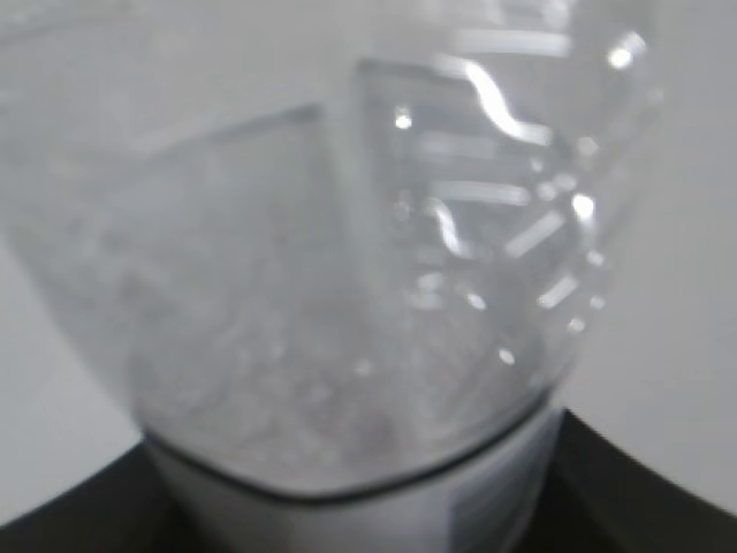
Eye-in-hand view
How far is the point at (703, 144) from where the picture was taken? Reply in plain English.

It's 31.3cm away.

In this picture, how far from the camera is the point at (691, 260)? Reply in plain English.

The depth is 27.9cm.

nearer the camera? the point at (654, 25) or the point at (712, 187)
Reply in plain English.

The nearer one is the point at (712, 187).

Camera distance of the point at (677, 434)? Reply in plain English.

It's roughly 24.0cm from the lens.

what depth is the point at (660, 371) at
Reply in plain English.

It's 25.4cm away.

